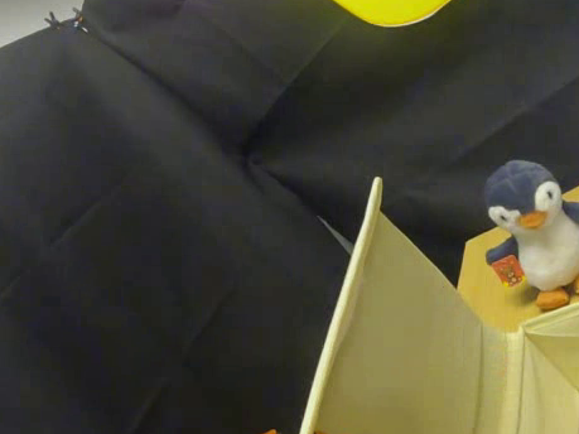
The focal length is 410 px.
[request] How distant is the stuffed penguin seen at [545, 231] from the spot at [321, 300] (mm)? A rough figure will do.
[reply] 618mm
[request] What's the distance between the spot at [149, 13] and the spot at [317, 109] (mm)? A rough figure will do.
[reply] 575mm
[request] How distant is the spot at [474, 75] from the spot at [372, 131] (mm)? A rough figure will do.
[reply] 285mm
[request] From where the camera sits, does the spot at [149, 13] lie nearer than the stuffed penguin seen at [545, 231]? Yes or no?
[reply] No
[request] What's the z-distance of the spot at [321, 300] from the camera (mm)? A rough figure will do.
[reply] 977mm
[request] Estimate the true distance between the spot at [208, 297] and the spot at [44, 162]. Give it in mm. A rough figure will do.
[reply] 505mm
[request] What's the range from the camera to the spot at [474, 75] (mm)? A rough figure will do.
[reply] 708mm
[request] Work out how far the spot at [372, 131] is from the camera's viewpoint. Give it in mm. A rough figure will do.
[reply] 915mm
